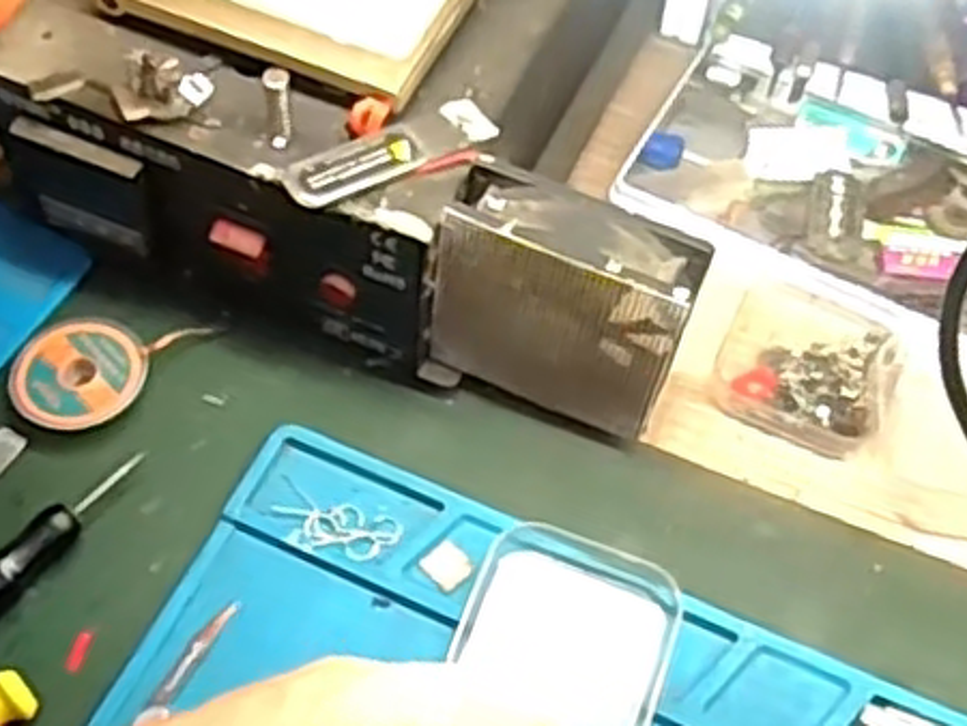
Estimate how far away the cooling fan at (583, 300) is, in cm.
41.6
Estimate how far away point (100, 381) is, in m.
0.434
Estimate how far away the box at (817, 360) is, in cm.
44.5
